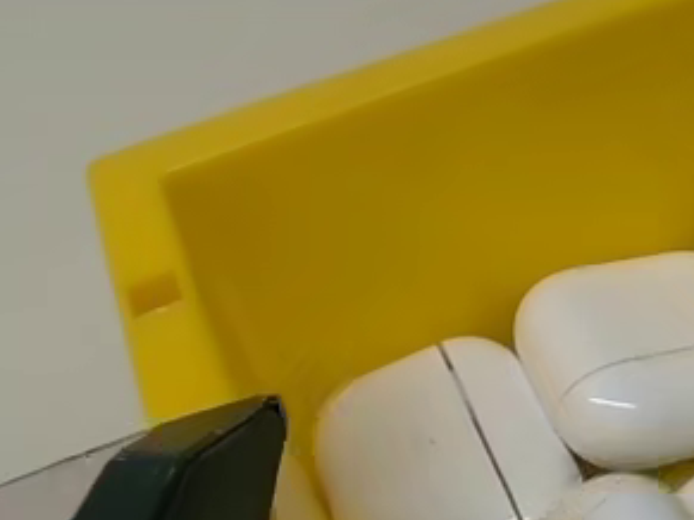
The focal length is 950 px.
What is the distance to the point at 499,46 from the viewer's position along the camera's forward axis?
164 mm

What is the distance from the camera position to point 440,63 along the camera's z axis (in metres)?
0.16

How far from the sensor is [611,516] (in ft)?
0.47

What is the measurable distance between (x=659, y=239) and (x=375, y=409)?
7.2 centimetres

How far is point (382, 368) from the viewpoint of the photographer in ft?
0.64

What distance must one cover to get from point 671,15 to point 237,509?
0.12 meters

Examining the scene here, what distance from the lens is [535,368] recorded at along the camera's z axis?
0.19 metres

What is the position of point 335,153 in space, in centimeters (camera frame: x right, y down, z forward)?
(-0.1, -1.7, 16.5)

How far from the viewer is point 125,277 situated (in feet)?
0.48

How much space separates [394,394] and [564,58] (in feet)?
0.23

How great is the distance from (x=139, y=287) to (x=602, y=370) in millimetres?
87

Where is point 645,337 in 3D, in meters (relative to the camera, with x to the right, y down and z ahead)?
(0.059, 0.015, 0.180)

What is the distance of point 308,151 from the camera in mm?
163

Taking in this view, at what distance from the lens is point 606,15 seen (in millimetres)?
165

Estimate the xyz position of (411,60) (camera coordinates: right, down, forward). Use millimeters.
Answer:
(11, -33, 166)

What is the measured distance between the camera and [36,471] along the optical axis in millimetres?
226
